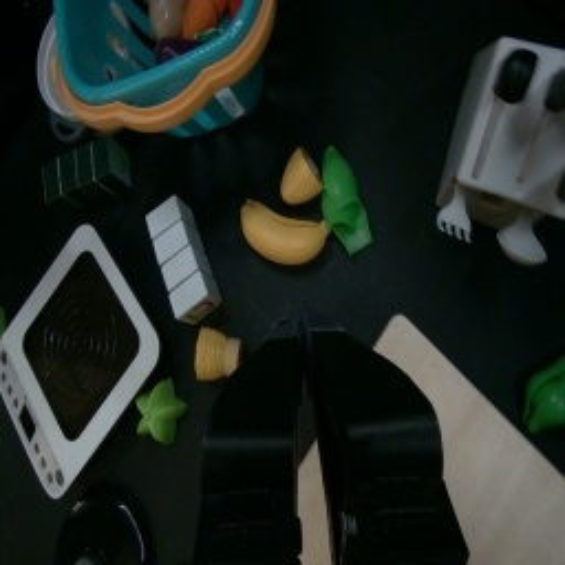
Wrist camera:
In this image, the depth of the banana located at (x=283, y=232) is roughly 324 millimeters.
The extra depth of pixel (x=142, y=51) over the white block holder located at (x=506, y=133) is 170 millimeters.
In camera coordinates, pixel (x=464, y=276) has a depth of 303 millimeters.
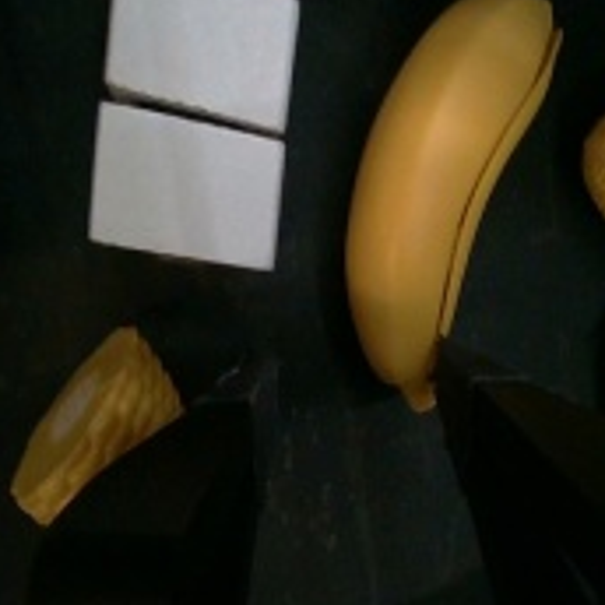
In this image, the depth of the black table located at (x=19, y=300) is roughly 137 millimeters.
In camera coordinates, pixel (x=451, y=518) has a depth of 170 millimeters.
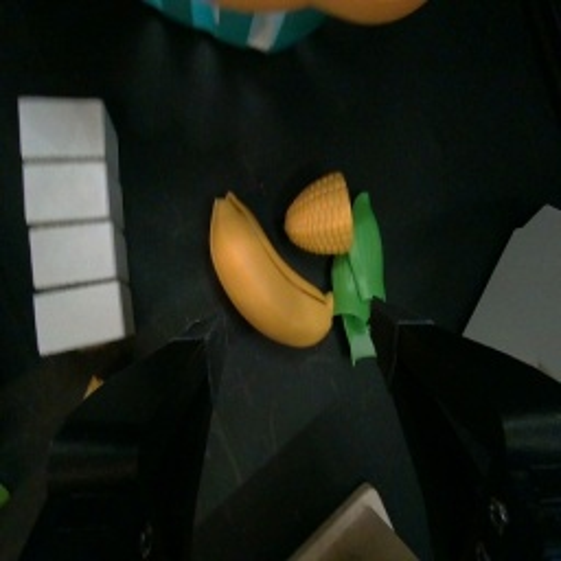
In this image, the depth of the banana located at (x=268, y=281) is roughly 189 millimeters.
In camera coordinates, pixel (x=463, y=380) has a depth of 83 millimeters.
